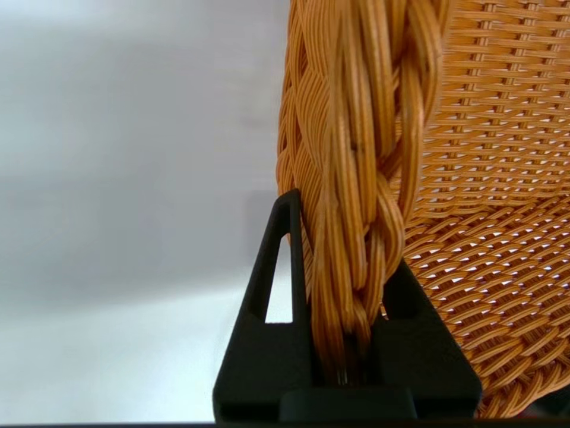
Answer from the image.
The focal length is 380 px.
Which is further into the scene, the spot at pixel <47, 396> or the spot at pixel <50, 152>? spot at pixel <47, 396>
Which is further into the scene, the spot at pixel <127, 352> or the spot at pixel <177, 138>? spot at pixel <127, 352>
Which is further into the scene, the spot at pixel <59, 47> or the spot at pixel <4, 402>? spot at pixel <4, 402>
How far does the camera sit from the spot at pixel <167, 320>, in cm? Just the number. 24.6
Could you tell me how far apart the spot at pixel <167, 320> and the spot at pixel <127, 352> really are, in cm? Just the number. 3.1
